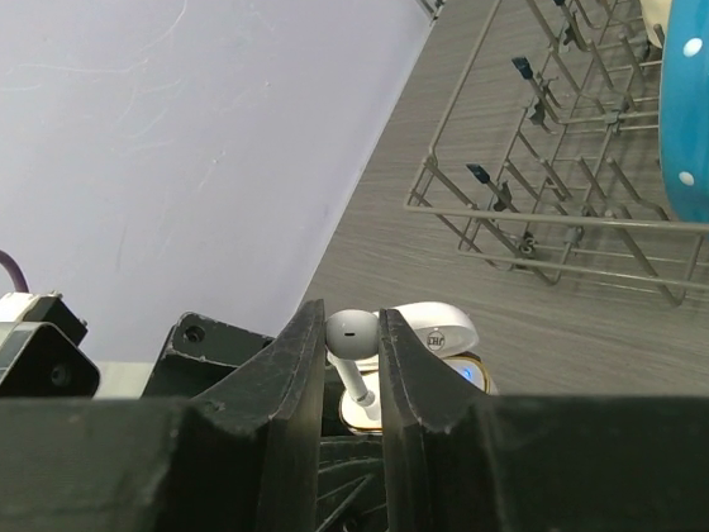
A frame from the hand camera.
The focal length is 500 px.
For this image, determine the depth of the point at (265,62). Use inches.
26.4
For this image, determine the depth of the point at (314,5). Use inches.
27.6
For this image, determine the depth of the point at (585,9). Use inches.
21.3
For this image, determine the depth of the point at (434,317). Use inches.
6.4
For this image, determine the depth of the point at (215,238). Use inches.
26.2
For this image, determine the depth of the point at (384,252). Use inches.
23.6
